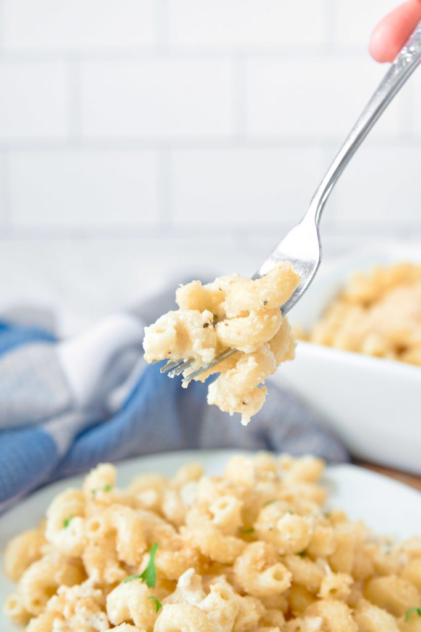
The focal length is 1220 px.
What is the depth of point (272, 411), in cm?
61.6
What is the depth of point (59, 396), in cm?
63.2
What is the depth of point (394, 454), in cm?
59.9
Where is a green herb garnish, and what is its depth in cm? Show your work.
Location: (150, 569)
Opposite edges: (148, 587), (154, 544)
Span in pixels = √((154 - 148)² + (587 - 544)²) = 43 px
Physical span ≈ 1.7 cm
Depth = focal length · physical span / span in pixels = 1220 · 1.7 / 43 = 48.2 cm
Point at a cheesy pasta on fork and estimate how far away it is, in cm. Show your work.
Location: (229, 330)
Opposite edges: (147, 361), (298, 282)
Span in pixels = √((298 - 147)² + (361 - 282)²) = 170 px
Physical span ≈ 6.2 cm
Depth = focal length · physical span / span in pixels = 1220 · 6.2 / 170 = 44.5 cm
